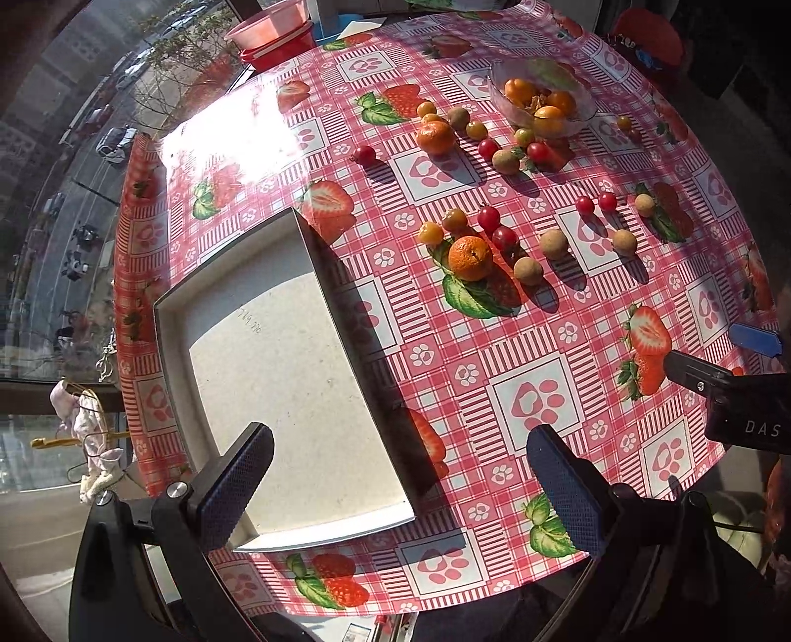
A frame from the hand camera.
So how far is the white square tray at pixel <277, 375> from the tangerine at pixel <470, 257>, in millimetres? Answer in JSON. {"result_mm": 201}
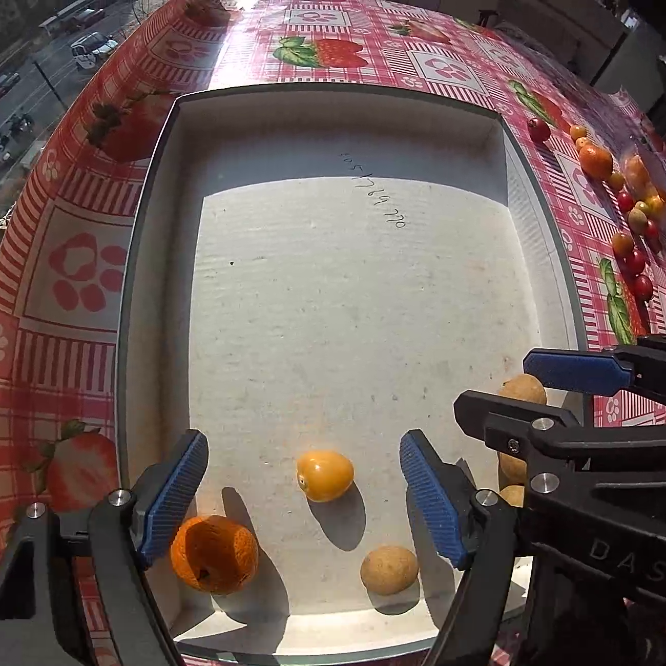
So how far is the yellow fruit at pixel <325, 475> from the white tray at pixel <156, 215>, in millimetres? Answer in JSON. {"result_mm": 138}
